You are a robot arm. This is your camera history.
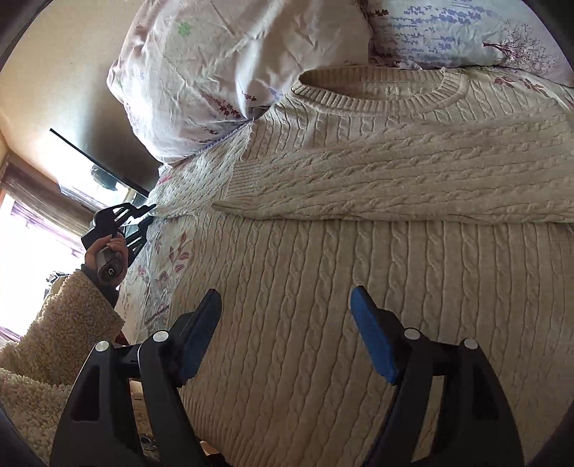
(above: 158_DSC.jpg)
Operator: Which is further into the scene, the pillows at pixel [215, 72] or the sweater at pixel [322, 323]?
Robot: The pillows.
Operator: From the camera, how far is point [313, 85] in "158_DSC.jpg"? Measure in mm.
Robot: 221 millimeters.
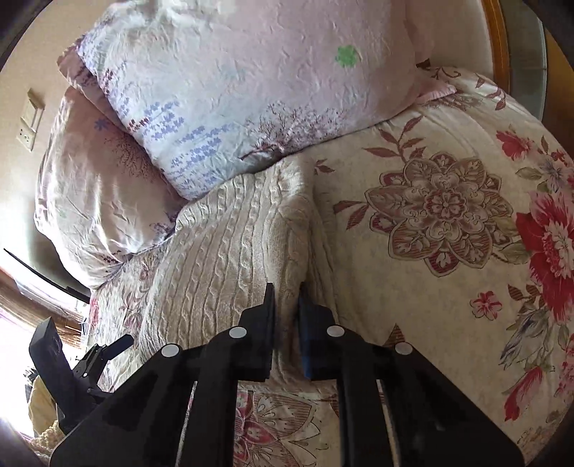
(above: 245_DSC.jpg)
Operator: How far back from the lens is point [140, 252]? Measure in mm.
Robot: 391 millimeters.
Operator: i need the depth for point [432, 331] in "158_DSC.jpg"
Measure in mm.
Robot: 108 millimeters.
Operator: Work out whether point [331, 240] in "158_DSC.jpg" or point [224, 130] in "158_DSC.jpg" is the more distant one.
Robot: Point [224, 130] in "158_DSC.jpg".
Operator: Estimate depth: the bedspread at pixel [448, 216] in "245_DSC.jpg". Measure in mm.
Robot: 151 millimeters.
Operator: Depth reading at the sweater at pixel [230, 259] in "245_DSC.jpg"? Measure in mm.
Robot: 185 millimeters.
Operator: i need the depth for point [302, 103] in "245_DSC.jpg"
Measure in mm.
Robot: 194 millimeters.
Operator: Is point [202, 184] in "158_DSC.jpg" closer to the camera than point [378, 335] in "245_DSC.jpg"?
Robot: No.
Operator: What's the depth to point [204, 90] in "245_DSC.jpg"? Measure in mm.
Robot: 175 millimeters.
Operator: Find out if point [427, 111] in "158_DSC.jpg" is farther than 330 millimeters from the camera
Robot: No.
